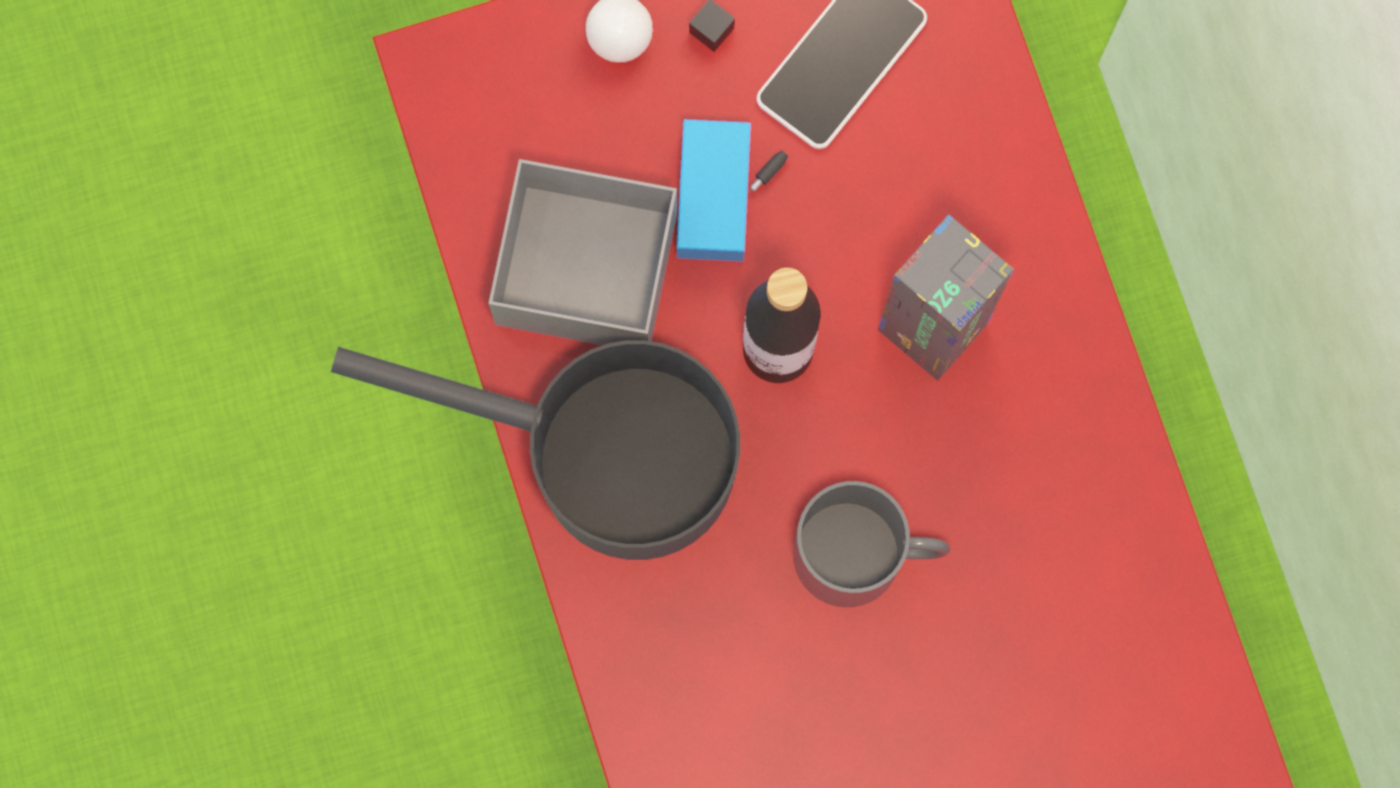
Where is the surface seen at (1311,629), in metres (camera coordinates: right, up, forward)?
(0.691, -0.266, 3.232)

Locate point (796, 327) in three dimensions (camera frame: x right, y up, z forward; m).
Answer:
(0.076, 0.052, 2.250)

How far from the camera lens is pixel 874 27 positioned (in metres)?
2.46

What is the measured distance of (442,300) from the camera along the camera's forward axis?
333.4 centimetres

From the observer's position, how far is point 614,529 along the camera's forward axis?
2.38m

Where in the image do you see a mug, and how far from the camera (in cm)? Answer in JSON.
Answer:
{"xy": [855, 544], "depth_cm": 238.1}

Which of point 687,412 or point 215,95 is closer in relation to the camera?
point 687,412

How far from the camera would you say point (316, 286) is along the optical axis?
3337 millimetres

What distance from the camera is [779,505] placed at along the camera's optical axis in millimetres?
2391

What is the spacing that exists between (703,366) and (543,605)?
3.292 ft

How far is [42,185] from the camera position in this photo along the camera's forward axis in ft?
11.02

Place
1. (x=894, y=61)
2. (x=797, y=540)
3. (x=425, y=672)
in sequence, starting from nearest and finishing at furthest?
(x=797, y=540)
(x=894, y=61)
(x=425, y=672)

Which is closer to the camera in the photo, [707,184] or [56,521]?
[707,184]

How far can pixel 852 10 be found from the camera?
2.46m

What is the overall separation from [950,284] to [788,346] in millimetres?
143

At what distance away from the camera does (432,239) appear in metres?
3.35

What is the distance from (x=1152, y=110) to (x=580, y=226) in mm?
1001

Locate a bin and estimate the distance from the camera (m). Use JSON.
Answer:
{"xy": [583, 255], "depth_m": 2.428}

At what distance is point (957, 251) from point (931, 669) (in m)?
0.37
